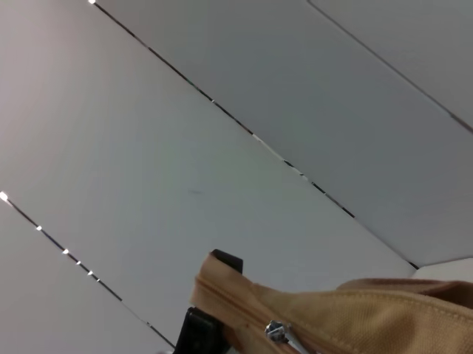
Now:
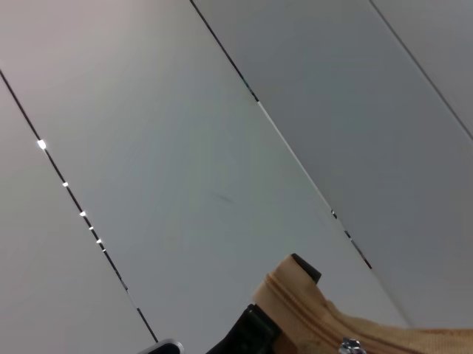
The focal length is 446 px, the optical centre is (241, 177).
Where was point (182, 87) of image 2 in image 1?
[107, 103]
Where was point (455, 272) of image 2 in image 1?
[409, 198]
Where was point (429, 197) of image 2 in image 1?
[364, 138]
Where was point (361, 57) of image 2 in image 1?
[261, 28]
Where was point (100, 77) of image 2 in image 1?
[22, 119]
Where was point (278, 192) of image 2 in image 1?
[232, 175]
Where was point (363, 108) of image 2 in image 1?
[280, 75]
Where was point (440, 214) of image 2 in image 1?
[379, 150]
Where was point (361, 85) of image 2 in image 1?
[271, 54]
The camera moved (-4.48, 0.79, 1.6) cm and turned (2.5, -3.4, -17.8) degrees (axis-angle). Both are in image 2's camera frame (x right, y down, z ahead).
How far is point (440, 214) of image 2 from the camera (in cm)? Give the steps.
In image 1: (379, 150)
Lens distortion: small
Without the rotation = (379, 150) rotated by (-2.5, 3.4, 17.8) degrees = (407, 217)
Disparity in x = 407 - 440 = -33 px
Pixels from centre = 407 - 241 = 166 px
Depth = (focal length × move right - pixels from centre × move ahead) / disparity = (446 × (-4.48) - 166 × 1.6) / (-33) = (-1998.08 - 265.6) / (-33) = -2263.68 / (-33) = 68.6 cm
